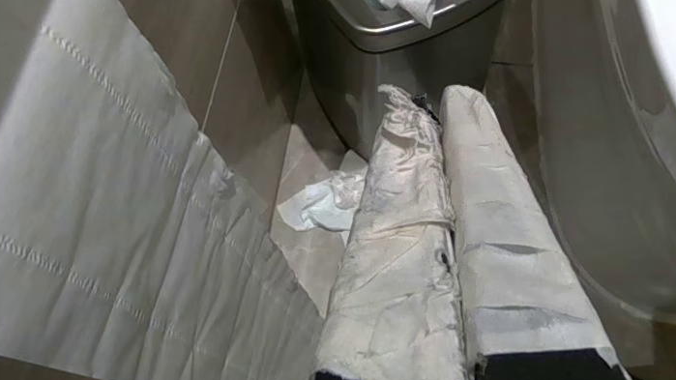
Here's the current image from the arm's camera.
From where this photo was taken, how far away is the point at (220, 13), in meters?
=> It's 0.528 m away.
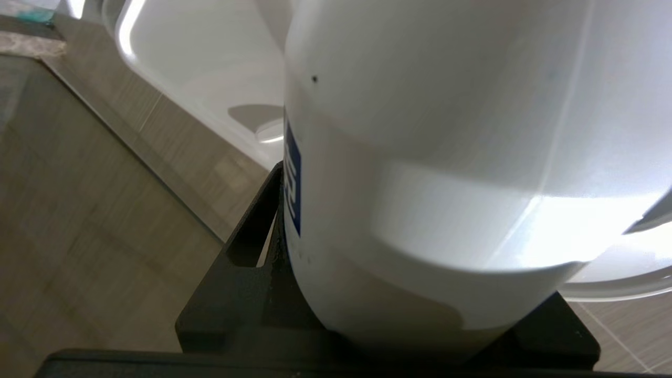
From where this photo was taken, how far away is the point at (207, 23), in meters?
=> It's 0.232 m away.
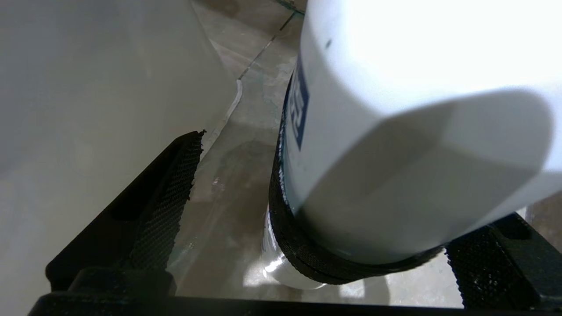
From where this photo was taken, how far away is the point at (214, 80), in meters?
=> It's 0.271 m away.
